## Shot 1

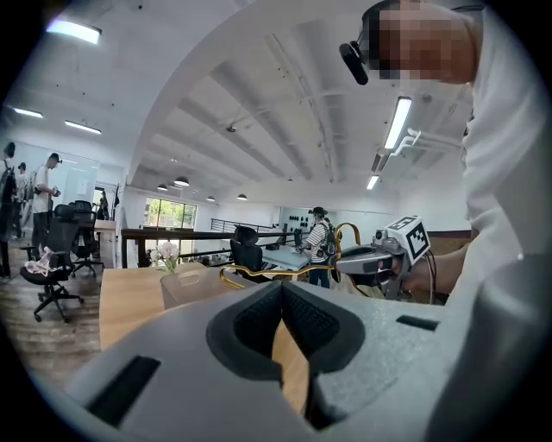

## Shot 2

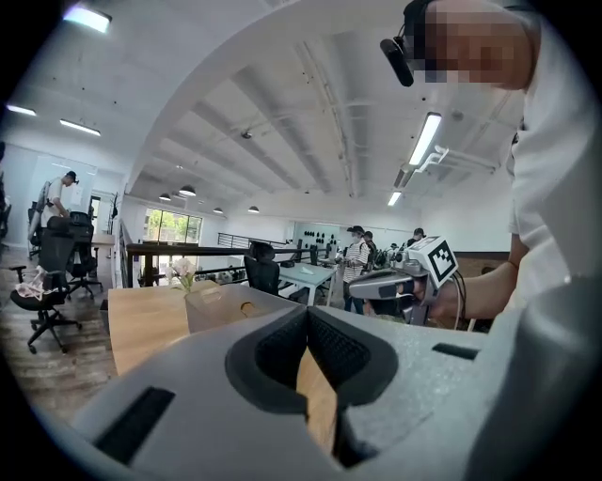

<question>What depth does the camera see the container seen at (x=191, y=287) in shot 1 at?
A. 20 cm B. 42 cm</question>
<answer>B</answer>
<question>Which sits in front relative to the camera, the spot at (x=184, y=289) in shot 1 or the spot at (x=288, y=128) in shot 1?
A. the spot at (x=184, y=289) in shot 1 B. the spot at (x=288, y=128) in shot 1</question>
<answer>A</answer>
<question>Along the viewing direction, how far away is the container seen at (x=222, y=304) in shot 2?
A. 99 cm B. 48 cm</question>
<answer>B</answer>
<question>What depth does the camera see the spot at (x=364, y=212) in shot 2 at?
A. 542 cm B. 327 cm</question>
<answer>A</answer>
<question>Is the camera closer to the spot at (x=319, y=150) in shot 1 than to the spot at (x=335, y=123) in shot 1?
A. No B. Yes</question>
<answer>A</answer>
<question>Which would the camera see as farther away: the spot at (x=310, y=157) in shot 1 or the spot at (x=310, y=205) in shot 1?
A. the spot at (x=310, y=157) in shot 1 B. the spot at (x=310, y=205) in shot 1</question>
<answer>B</answer>
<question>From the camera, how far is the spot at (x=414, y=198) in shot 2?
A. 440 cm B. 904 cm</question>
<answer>A</answer>
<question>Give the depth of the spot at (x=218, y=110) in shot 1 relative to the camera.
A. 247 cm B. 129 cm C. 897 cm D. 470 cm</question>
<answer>A</answer>
